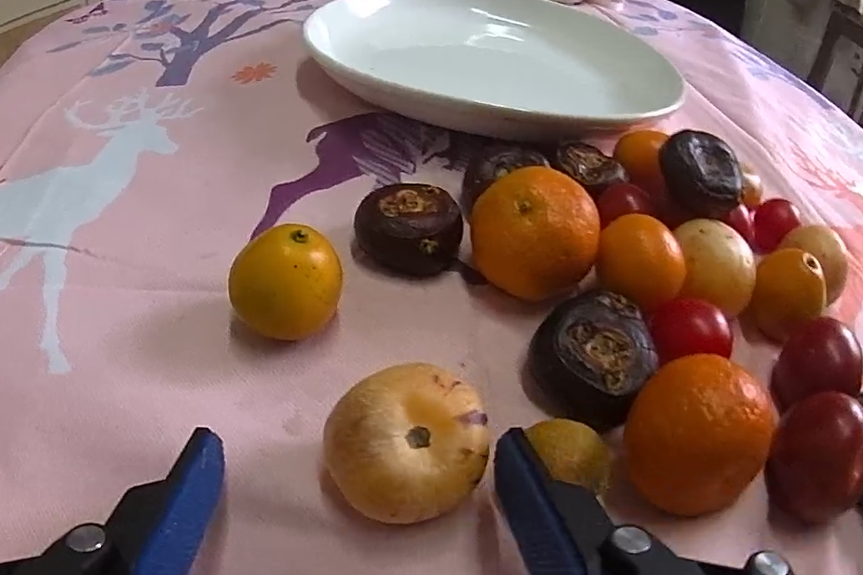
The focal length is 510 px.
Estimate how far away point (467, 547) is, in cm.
12.1
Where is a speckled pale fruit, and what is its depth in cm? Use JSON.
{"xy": [407, 432], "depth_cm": 11.6}
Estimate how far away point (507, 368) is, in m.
0.162
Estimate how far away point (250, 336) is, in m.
0.173
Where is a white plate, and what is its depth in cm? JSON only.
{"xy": [477, 59], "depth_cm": 32.9}
